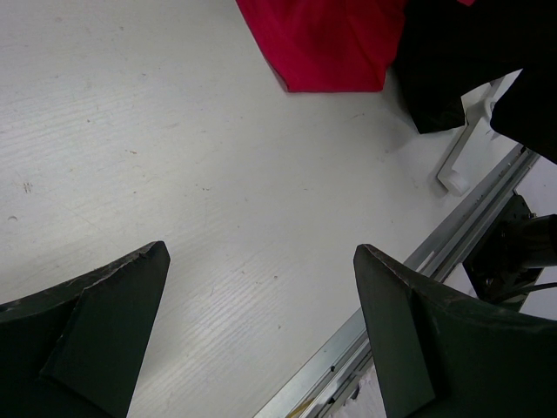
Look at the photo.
[INFO] fingertip distance (the red cloth at column 325, row 45) (meters): 0.292
[INFO] the black garment at column 457, row 47 sideways correction (meters; positive means right): +0.199
